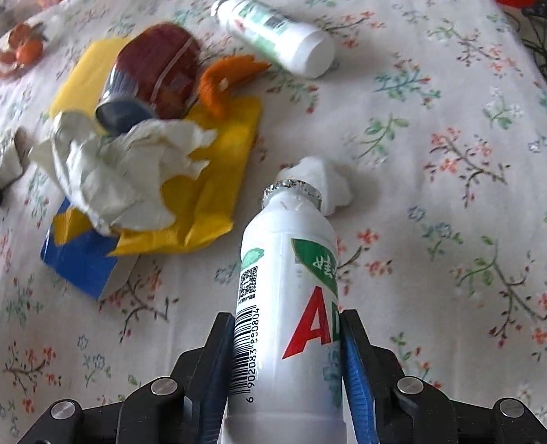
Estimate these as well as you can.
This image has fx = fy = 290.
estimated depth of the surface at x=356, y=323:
3.9 inches
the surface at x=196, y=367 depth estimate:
3.2 inches
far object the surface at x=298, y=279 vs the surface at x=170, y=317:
the surface at x=170, y=317
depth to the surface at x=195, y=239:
6.0 inches
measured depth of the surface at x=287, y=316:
3.7 inches
